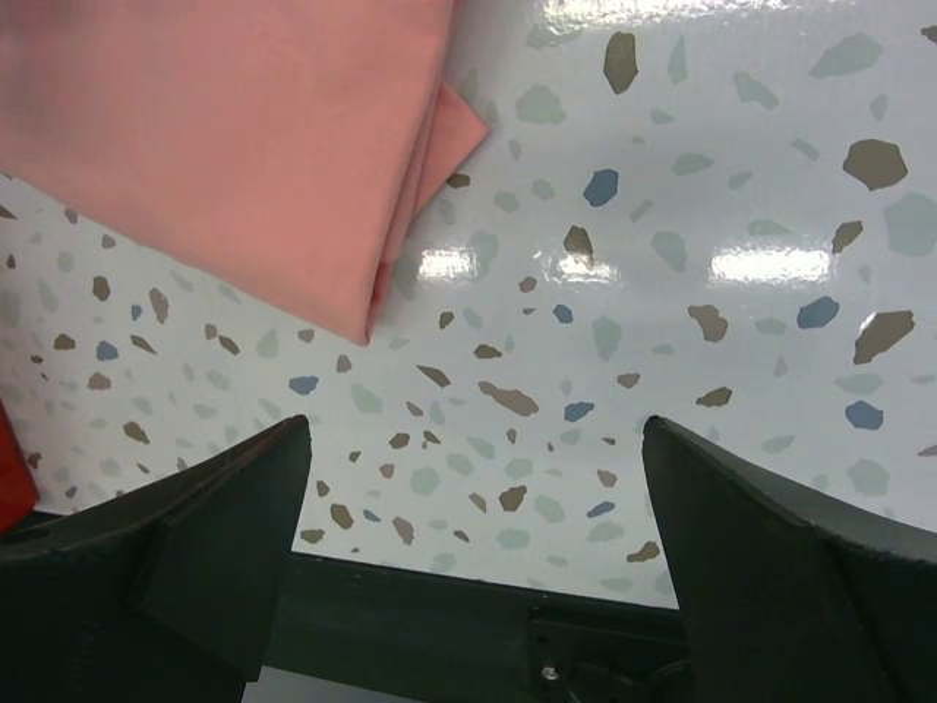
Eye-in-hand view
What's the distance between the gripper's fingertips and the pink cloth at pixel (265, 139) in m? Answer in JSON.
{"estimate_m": 0.167}
